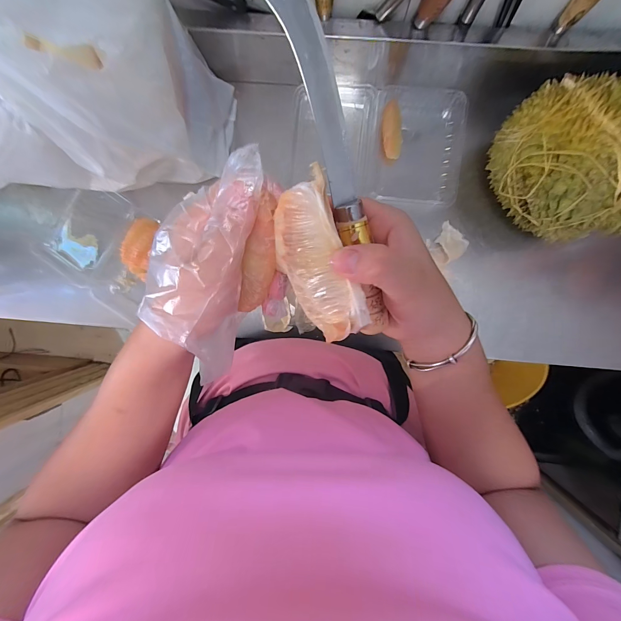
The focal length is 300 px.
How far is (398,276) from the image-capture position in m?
0.168

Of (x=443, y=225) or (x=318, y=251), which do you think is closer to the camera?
(x=318, y=251)

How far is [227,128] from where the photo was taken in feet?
1.612

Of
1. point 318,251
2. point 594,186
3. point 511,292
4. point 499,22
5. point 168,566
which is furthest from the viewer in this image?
point 511,292

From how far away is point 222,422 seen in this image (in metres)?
0.274

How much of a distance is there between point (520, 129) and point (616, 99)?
89 mm

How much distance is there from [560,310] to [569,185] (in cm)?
24.7

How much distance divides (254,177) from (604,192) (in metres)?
0.390

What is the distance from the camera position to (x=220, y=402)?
1.109 ft

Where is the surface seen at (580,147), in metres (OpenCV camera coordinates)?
(0.299, -0.181, 0.334)

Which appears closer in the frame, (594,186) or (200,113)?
(594,186)

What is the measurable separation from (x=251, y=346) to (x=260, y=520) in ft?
0.858

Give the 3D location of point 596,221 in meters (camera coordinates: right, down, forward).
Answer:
(0.344, -0.108, 0.363)

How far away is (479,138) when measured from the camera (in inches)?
19.01

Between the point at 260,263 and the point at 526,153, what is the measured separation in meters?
0.385

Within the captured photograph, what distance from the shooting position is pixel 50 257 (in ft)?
1.717

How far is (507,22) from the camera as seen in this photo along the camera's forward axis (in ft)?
1.249

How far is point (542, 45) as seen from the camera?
0.399 m

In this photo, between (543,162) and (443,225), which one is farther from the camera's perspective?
(443,225)

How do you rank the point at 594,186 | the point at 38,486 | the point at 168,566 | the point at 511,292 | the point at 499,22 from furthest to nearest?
the point at 511,292, the point at 499,22, the point at 594,186, the point at 38,486, the point at 168,566

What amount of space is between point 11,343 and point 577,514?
2167mm

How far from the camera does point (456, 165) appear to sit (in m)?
0.469

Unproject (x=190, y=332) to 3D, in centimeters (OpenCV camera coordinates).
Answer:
(-7.4, 1.4, 18.5)
